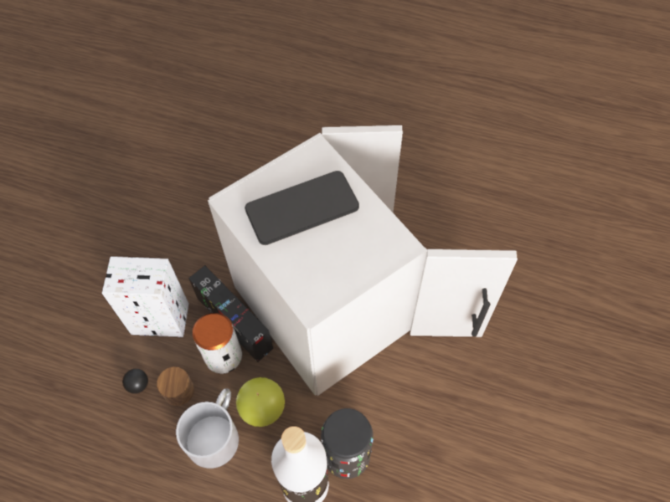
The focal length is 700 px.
1. how far between the surface at [175, 187] and the jar @ [347, 443]
(Unit: inches) No need to be exact.
26 inches
2. Not the pixel distance, the real one: how far is the mug @ [208, 432] from the surface at [128, 309] in inches? No need to be exact.
10 inches
3. Between the can @ [217, 342] and the bottle @ [301, 466], which is at greater depth?
the can
4. What's the camera's distance to the mug @ [208, 432] in inches? No need to be exact.
46 inches
5. quick q: the surface at [221, 436] under 87 inches from the cam?
yes
6. What is the distance between the bottle @ [301, 466] and the can @ [217, 342], measured point to point in inches? No need to be exact.
11 inches
